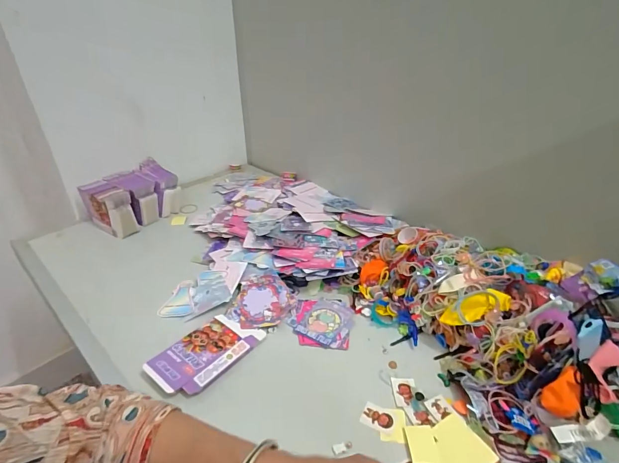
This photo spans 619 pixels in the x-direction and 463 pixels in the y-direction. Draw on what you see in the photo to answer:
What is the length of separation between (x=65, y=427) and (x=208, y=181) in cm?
81.2

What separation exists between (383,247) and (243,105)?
50.5 cm

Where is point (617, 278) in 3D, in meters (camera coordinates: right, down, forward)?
(0.419, 0.064, 0.485)

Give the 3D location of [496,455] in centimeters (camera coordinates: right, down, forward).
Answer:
(19.9, 23.9, 37.9)

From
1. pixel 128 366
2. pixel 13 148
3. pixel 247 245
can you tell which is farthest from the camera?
pixel 13 148

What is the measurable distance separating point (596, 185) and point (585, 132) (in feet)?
0.35

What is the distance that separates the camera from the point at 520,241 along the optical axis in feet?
2.30

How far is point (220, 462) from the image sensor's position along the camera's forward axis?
0.26 metres

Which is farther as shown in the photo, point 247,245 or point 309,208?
point 309,208

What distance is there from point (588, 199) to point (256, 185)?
28.67 inches

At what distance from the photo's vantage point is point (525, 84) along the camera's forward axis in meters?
0.49

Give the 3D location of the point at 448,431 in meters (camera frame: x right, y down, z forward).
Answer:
(0.158, 0.228, 0.406)

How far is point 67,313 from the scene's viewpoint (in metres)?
0.58

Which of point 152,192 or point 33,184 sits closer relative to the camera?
point 152,192

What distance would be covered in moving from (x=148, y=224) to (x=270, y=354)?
478mm

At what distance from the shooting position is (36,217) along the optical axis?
0.94m

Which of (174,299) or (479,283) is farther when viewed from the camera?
(174,299)

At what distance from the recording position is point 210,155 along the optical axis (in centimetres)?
115.5

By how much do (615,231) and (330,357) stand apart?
0.55m

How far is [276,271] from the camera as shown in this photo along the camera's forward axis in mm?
616

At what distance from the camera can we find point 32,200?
3.075ft

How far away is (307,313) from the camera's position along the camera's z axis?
57.1 cm

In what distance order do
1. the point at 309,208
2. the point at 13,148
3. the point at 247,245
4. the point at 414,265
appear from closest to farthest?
the point at 414,265 → the point at 247,245 → the point at 309,208 → the point at 13,148
